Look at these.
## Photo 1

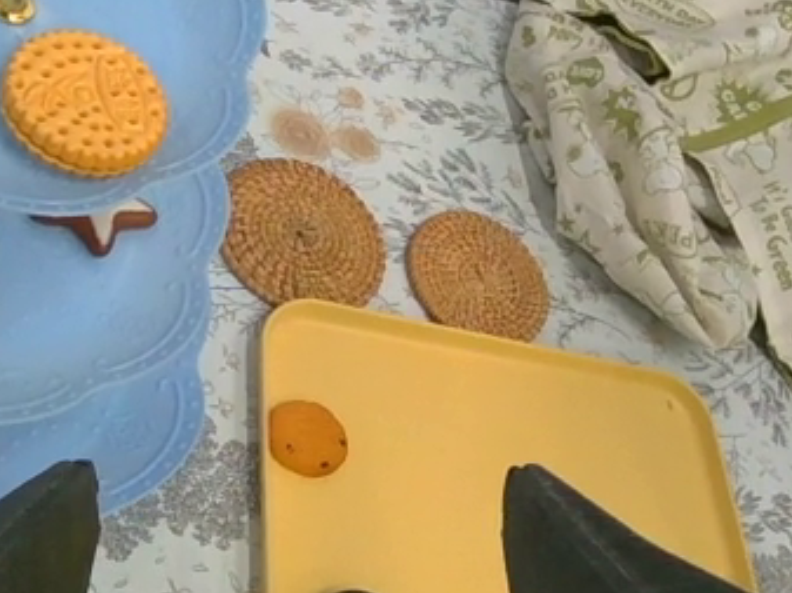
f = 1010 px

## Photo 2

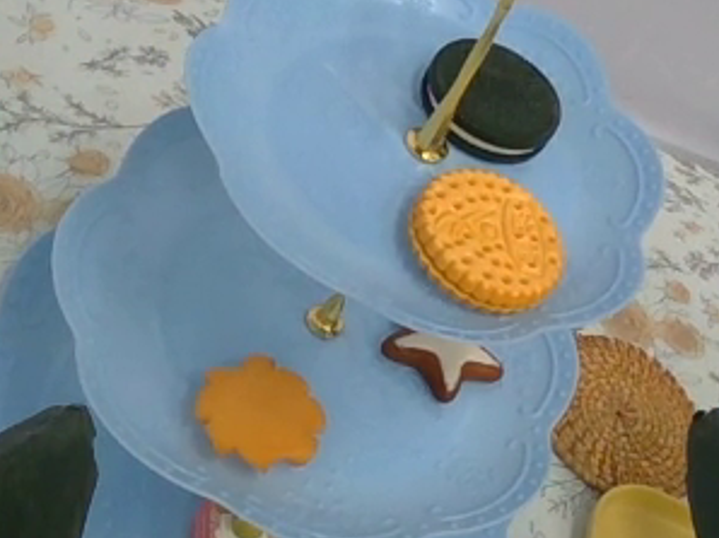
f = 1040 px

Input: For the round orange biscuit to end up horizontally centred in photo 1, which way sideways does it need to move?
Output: right
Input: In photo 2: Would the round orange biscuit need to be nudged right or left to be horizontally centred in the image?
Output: left
